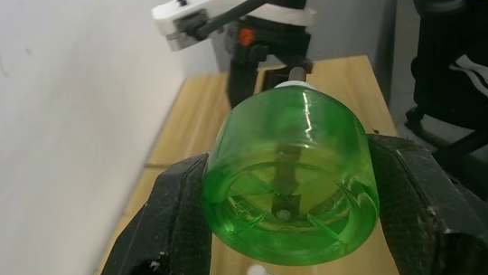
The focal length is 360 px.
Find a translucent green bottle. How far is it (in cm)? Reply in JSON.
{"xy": [290, 192], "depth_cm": 8.4}
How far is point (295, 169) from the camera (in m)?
0.08
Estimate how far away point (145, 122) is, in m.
0.42
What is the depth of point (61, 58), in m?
0.29
